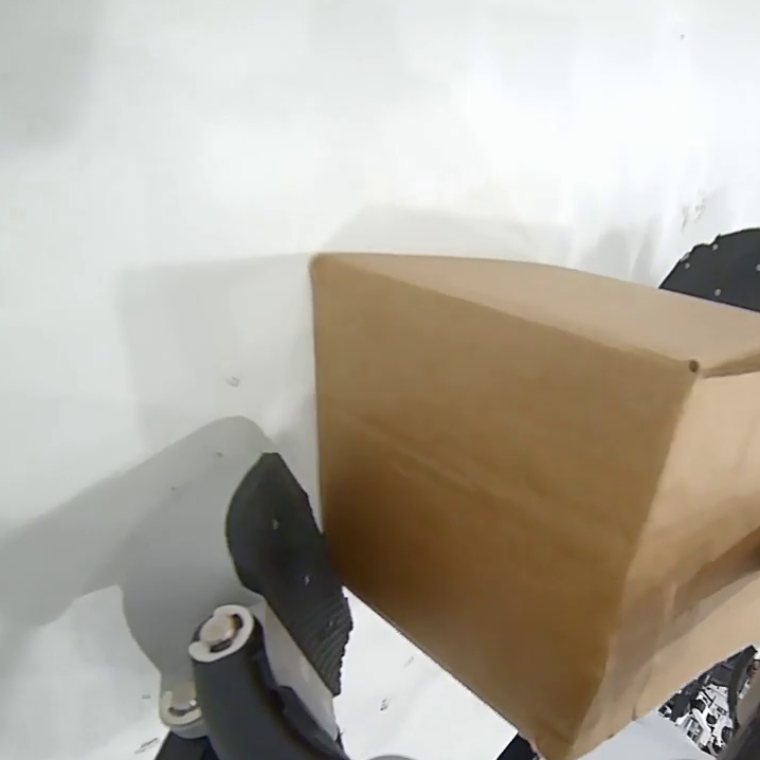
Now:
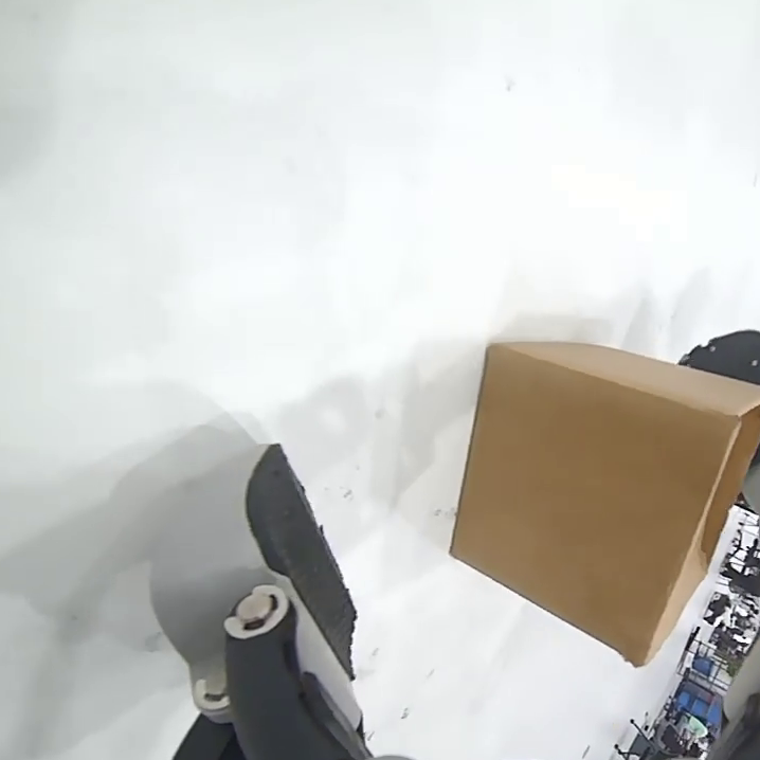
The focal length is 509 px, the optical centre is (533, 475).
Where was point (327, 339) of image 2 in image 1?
[92, 278]
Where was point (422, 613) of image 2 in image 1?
hidden
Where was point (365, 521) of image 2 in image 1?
hidden
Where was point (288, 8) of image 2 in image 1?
out of view
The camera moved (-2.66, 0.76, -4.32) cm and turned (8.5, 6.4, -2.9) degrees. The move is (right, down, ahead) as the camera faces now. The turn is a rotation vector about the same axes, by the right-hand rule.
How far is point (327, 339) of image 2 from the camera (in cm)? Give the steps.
Same point in image 1: (92, 278)
Lens distortion: too large to triangulate
Depth by eye ≈ 11.1 cm
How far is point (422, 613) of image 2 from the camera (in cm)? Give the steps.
Same point in image 1: hidden, so can't triangulate
Depth by eye ≈ 18.9 cm
